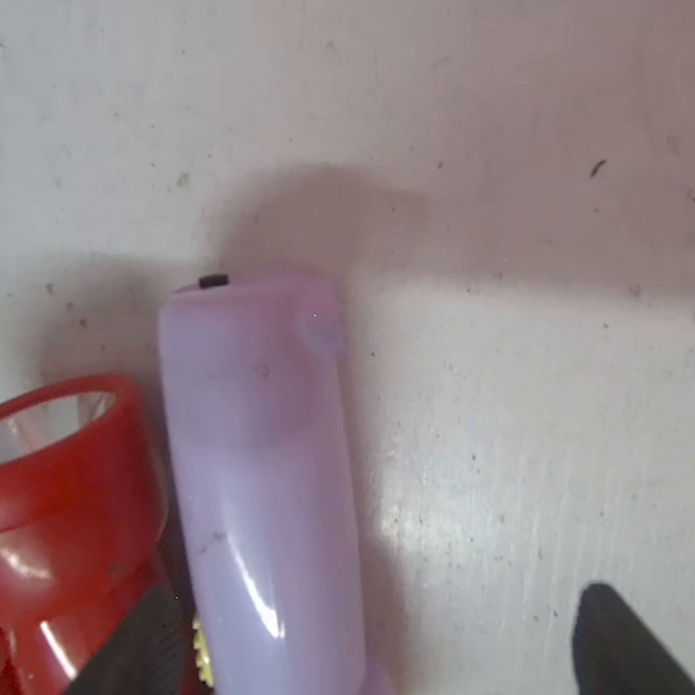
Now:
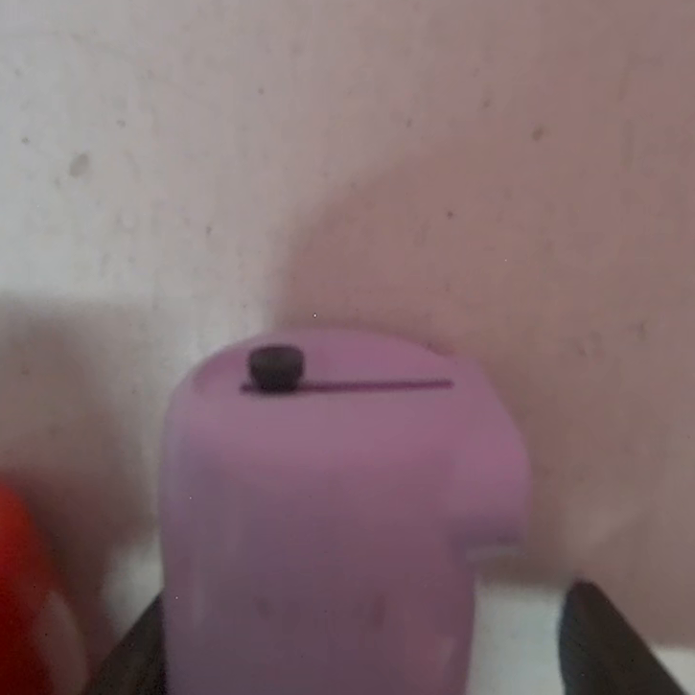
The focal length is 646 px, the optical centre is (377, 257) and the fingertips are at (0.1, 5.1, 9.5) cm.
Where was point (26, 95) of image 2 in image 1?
[155, 139]
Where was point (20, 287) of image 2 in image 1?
[138, 253]
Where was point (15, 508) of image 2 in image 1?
[129, 386]
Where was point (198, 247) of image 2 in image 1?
[249, 228]
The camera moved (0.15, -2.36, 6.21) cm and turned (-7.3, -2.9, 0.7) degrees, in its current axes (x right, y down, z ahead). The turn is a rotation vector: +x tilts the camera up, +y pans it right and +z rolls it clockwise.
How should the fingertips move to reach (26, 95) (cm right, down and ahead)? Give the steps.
Match in image 1: (155, 139)
Lens distortion: small
Without the rotation = (155, 139) rotated by (7.3, 2.9, -0.7) degrees = (183, 57)
Disparity in x = 183 - 26 = 157 px
Pixels from centre = 183 - 377 = -194 px
Depth = (focal length × move right - pixels from centre × move ahead) / disparity = (646 × 0.15 - (-194) × 6.21) / 157 = (96.9 - (-1204.74)) / 157 = 1301.64 / 157 = 8.3 cm
Right of the camera ≈ -4.5 cm
Down from the camera ≈ -1.9 cm
From the fingertips = (right, down, depth) - fingertips = (-4.5, -1.9, 8.3) - (0.1, 5.1, 9.5) = (-4.6, -7.0, -1.2) cm
Is that point where the fingertips would close? no
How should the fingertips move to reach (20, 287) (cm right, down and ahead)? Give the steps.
Match in image 1: (138, 253)
Lens distortion: small
Without the rotation = (138, 253) rotated by (7.3, 2.9, -0.7) degrees = (172, 174)
Disparity in x = 172 - 20 = 152 px
Pixels from centre = 172 - 377 = -205 px
Depth = (focal length × move right - pixels from centre × move ahead) / disparity = (646 × 0.15 - (-205) × 6.21) / 152 = (96.9 - (-1273.05)) / 152 = 1369.95 / 152 = 9.0 cm
Right of the camera = (x - centre x) × depth / focal length = (20 - 377) × 9.0 / 646 = -5.0 cm
Down from the camera = (y - centre y) × depth / focal length = (287 - 257) × 9.0 / 646 = 0.4 cm
From the fingertips = (right, down, depth) - fingertips = (-5.0, 0.4, 9.0) - (0.1, 5.1, 9.5) = (-5.1, -4.7, -0.5) cm
Is that point where the fingertips would close? no
